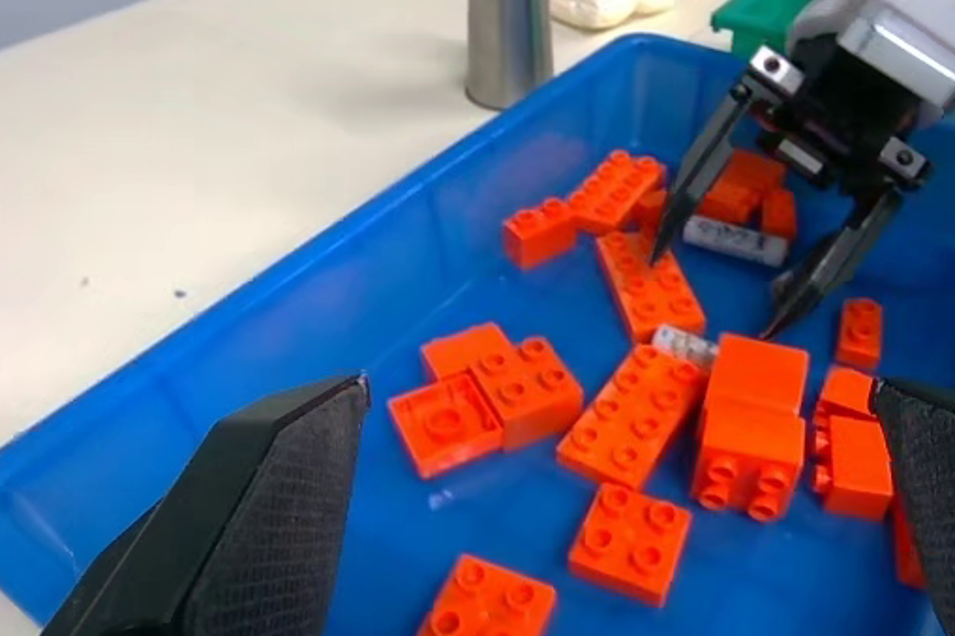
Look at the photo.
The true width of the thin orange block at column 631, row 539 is 3.0 cm.
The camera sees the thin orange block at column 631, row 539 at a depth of 22.2 cm.
